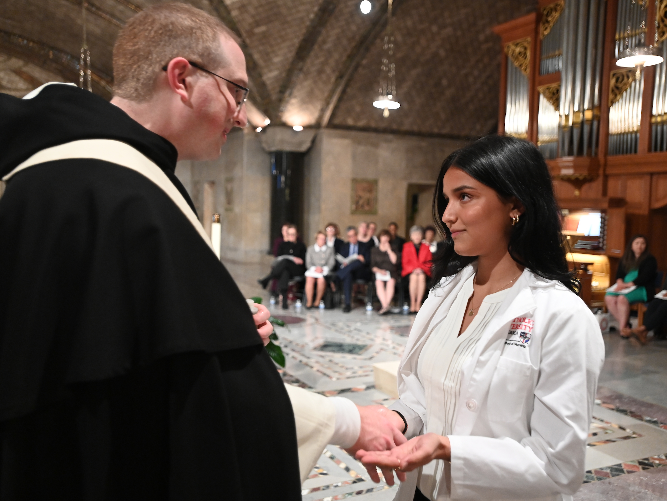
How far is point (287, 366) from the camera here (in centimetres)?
582

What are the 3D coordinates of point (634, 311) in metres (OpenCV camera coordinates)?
(4.75, 0.96, 8.92)

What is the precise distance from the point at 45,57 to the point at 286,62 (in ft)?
28.4

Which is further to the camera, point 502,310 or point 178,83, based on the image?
point 502,310

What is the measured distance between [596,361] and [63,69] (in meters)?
19.4

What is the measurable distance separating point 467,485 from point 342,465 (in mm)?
2302

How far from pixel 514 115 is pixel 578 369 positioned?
996 cm

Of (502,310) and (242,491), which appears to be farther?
(502,310)

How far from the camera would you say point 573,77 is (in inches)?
354

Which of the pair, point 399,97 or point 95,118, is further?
point 399,97

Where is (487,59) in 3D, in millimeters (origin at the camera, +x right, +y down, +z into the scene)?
(3874, -4784, 14207)

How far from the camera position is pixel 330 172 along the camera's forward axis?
14.9 meters

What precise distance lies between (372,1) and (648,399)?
9.37 m

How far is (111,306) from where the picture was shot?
3.25ft

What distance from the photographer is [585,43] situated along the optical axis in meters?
8.84

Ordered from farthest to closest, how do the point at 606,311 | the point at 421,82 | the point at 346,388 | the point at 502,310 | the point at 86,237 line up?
the point at 421,82 → the point at 606,311 → the point at 346,388 → the point at 502,310 → the point at 86,237

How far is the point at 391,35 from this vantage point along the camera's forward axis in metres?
11.8

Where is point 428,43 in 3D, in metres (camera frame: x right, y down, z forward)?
(2.20, -4.78, 13.14)

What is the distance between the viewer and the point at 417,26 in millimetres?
12539

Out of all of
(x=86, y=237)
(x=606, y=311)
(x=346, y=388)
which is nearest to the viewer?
(x=86, y=237)

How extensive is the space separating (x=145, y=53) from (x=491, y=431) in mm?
1225

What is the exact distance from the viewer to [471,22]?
12795 millimetres

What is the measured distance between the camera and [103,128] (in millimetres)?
1110
